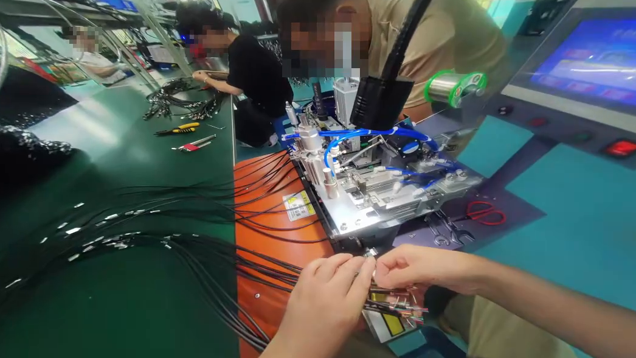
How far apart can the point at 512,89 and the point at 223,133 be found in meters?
0.813

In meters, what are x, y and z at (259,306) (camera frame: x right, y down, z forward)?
(-0.077, 0.226, 0.264)

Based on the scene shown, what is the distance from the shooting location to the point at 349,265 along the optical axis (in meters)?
0.218

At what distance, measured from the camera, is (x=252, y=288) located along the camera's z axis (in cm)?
28.3

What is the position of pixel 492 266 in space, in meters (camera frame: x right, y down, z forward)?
(0.173, 0.115, 0.175)

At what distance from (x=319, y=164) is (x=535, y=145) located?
394mm

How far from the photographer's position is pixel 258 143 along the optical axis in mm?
1947

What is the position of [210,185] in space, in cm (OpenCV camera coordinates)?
(-25.8, 2.2, 49.2)

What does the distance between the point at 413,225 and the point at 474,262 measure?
264 mm

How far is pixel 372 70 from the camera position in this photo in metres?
0.581

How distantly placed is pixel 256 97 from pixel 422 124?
1.306m

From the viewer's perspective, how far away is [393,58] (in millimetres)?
137

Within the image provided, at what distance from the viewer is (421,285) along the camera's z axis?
0.735 feet

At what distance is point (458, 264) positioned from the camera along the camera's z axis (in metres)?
0.186

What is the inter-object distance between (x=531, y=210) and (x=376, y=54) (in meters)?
0.681

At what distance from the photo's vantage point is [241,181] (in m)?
0.485

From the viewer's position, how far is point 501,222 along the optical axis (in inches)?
16.60
